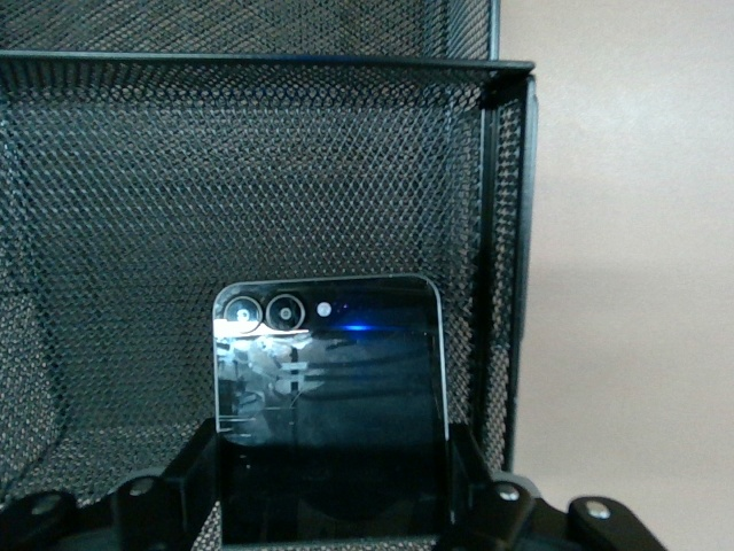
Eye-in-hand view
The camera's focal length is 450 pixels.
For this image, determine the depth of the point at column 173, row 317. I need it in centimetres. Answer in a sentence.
The point at column 173, row 317 is at a depth of 27.8 centimetres.
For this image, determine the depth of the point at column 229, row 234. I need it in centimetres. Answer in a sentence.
The point at column 229, row 234 is at a depth of 27.1 centimetres.
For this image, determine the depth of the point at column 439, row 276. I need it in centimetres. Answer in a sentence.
The point at column 439, row 276 is at a depth of 28.8 centimetres.
